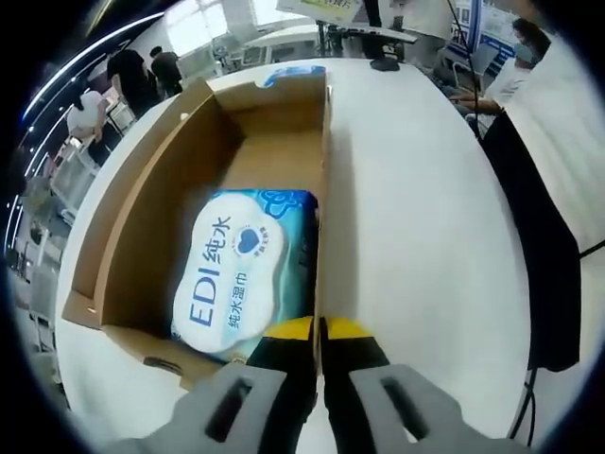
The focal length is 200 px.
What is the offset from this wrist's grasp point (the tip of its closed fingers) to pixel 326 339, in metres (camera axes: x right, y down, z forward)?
(0.008, -0.003, -0.046)

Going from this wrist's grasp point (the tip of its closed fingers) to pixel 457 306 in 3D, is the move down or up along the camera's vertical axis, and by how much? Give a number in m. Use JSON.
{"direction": "down", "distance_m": 0.020}

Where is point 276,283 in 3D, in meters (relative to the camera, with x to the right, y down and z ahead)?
(-0.021, 0.030, 0.109)

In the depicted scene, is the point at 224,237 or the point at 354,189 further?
the point at 354,189

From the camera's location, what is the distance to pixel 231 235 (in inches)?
4.79

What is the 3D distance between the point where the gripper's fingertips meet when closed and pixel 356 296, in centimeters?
5.0

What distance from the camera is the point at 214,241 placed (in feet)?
0.395

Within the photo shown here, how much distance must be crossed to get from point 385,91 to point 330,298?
40.8 cm

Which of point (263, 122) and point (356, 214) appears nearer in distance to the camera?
point (356, 214)

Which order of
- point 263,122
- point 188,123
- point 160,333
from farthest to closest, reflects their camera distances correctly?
point 263,122
point 188,123
point 160,333

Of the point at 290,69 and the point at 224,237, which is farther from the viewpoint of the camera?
the point at 290,69

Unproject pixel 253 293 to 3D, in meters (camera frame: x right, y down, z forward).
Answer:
(-0.034, 0.035, 0.105)

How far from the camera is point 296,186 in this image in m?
0.209

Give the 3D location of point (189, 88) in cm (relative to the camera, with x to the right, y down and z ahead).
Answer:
(-17.4, -19.8, 18.4)

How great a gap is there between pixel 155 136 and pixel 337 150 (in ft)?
1.006

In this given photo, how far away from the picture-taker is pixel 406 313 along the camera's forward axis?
145 mm

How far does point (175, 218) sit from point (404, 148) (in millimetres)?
286

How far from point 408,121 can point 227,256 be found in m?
0.323

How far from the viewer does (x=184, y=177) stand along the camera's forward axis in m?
0.172

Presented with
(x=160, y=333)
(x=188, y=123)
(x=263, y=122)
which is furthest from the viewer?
(x=263, y=122)

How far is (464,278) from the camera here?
15.0 cm

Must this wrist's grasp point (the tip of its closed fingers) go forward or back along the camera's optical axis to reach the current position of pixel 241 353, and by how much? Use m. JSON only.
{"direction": "back", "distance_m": 0.030}

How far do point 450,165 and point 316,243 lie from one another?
0.722ft

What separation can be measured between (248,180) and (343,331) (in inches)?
7.73

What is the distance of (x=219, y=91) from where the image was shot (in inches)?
7.57

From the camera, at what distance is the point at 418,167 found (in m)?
0.217

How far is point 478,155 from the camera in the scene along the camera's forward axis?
225mm
